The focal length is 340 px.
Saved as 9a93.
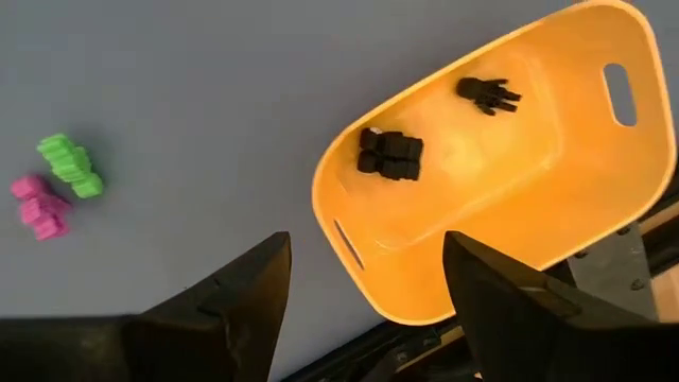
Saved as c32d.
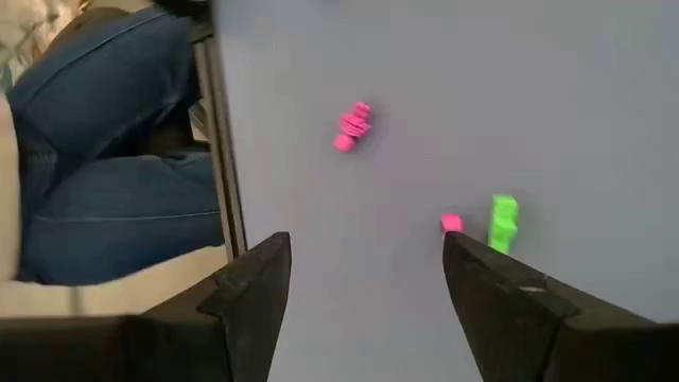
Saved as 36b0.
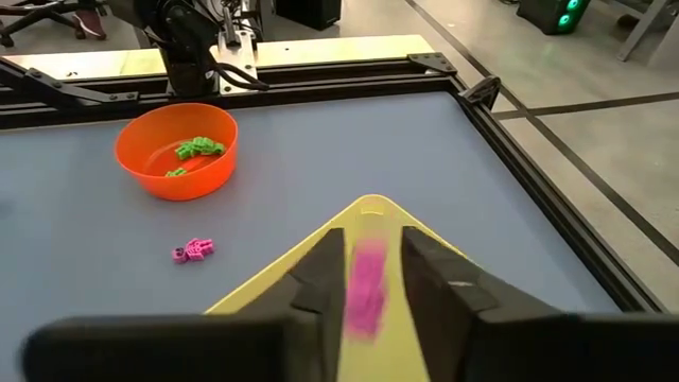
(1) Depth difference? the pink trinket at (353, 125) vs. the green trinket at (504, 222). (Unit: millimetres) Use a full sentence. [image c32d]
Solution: The distance from the camera to the pink trinket at (353, 125) exceeds that to the green trinket at (504, 222) by 35 mm.
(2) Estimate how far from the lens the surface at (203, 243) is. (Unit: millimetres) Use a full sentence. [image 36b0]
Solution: The surface at (203, 243) appears at a camera distance of 306 mm.
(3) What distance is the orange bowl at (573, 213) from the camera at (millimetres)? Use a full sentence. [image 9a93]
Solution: The camera depth at the orange bowl at (573, 213) is 180 mm.
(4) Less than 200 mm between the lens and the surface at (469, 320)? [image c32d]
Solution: Yes
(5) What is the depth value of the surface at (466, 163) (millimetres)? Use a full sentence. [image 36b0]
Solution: The distance between the lens and the surface at (466, 163) is 409 mm.
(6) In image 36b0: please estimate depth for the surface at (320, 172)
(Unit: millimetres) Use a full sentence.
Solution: The camera sees the surface at (320, 172) at a depth of 387 mm.
